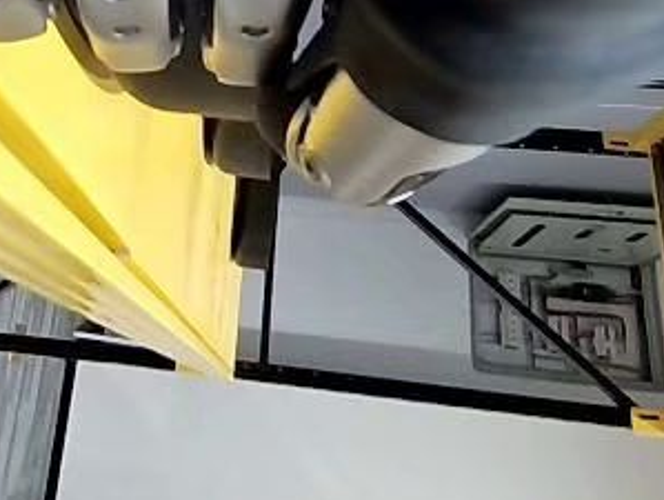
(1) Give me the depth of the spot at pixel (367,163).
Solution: about 94 millimetres
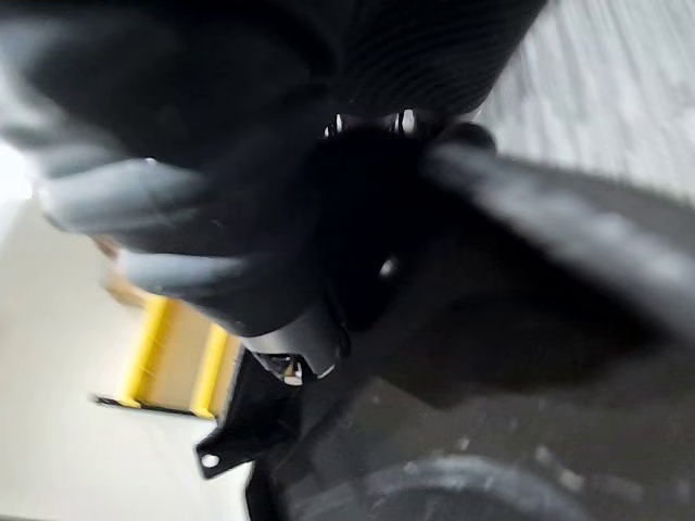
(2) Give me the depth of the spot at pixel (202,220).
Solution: about 61 millimetres
